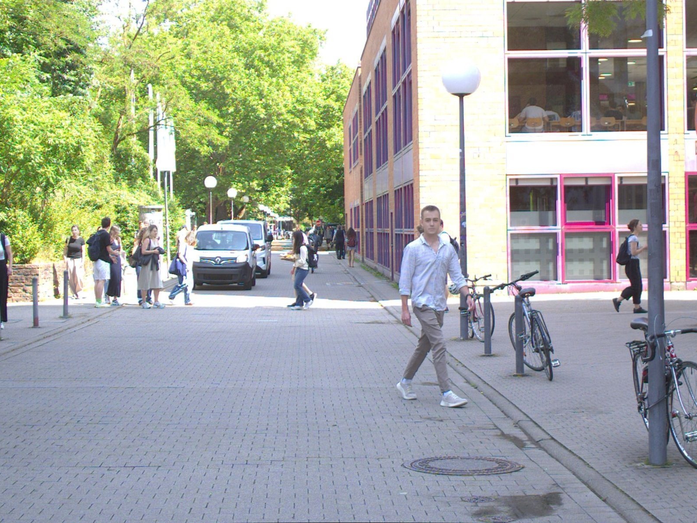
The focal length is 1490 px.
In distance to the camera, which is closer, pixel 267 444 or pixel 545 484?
pixel 545 484

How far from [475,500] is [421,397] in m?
5.13

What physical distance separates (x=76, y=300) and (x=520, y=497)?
84.2ft

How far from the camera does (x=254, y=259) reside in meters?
40.8

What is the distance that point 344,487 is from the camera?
919 centimetres

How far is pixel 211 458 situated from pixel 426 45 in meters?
30.5

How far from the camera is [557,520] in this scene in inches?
324

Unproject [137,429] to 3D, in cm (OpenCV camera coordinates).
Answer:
(-170, 134, 1200)

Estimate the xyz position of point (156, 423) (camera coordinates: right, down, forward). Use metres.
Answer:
(-1.60, 1.35, 12.46)

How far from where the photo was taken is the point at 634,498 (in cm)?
879

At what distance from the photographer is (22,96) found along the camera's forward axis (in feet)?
113

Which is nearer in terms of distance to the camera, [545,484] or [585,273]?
[545,484]

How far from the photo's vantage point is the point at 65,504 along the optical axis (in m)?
8.60

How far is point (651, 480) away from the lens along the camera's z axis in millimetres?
9292

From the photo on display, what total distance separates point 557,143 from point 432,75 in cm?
327

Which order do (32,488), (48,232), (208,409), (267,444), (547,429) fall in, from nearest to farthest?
(32,488) < (267,444) < (547,429) < (208,409) < (48,232)

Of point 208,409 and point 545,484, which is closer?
point 545,484

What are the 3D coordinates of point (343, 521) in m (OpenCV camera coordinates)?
(-0.03, 1.42, 8.22)

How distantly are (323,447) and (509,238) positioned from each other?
23.6 m

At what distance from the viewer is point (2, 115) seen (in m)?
32.5

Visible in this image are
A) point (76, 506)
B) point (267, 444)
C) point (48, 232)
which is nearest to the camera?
point (76, 506)

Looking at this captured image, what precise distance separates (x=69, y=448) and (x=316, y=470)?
2175 mm

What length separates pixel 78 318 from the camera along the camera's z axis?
27.2 m
